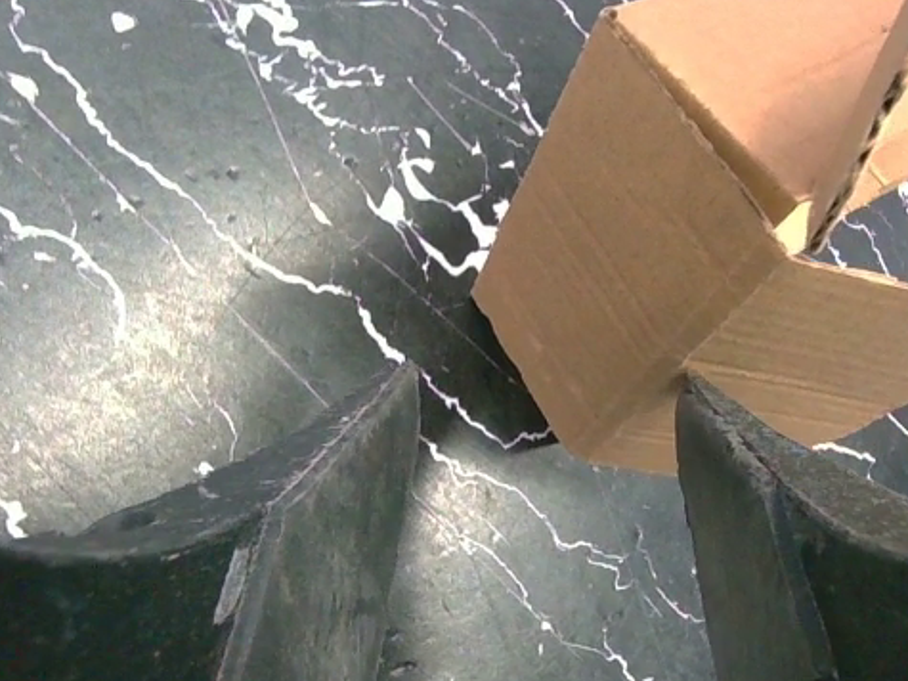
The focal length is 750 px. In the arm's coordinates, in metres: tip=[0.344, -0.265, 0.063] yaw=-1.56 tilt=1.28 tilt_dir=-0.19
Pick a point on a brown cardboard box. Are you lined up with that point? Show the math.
Brown cardboard box: pixel (645, 263)
Going straight down, the gripper lands at: (437, 427)
Offset right in the image: about 0.008 m
Offset up in the image: about 0.022 m
Image right, in the arm's axes = (cos(yaw), sin(yaw)) = (cos(-1.56), sin(-1.56)) = (0.011, -1.000)
Image up, in the arm's axes = (-sin(yaw), cos(yaw)) = (1.000, 0.011)
Move = offset right * image right + offset up * image up = 0.008 * (0.011, -1.000) + 0.022 * (1.000, 0.011) = (0.022, -0.008) m
Target = tip + move = (0.344, -0.265) + (0.022, -0.008) = (0.366, -0.273) m
Length of the move = sqrt(0.022^2 + (-0.008)^2) = 0.023 m
Lined up (within 0.02 m)? 0.023 >= 0.02, so no
